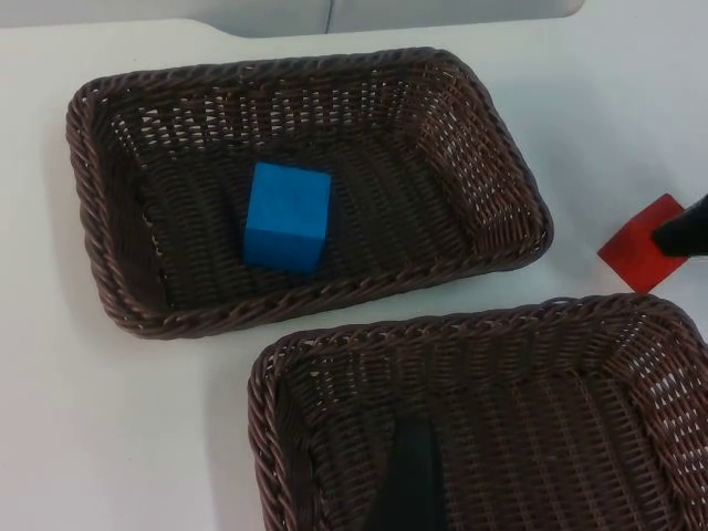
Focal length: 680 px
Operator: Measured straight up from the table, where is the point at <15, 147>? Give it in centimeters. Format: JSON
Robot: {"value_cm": 0.0}
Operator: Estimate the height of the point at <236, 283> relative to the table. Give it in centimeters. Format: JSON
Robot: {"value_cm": 1.6}
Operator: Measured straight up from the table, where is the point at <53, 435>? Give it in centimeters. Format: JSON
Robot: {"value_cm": 0.0}
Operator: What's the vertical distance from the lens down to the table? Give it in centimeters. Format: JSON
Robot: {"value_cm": 41.1}
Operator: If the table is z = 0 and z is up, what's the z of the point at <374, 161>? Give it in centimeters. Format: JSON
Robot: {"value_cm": 1.5}
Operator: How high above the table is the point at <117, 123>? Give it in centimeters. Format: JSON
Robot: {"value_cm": 5.0}
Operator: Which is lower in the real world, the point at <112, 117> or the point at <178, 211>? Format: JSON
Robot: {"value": "point at <178, 211>"}
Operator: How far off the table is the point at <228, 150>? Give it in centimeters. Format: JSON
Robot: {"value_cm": 1.8}
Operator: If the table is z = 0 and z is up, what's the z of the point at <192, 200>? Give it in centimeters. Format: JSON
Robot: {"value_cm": 1.5}
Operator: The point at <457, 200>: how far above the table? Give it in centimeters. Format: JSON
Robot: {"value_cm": 2.1}
